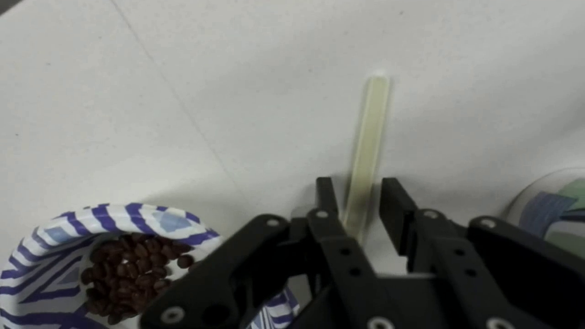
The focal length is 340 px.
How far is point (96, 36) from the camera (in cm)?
14.7
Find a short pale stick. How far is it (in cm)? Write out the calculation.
Location: (371, 137)
Edge pixels: (352, 155), (379, 160)
Apparent size = √((379 − 352)² + (160 − 155)²) = 27 px
Actual size ≈ 1.4 cm
Depth = focal length × actual size / apparent size = 340 × 1.4 / 27 = 17.6 cm
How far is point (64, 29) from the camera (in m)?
0.15
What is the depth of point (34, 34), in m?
0.15
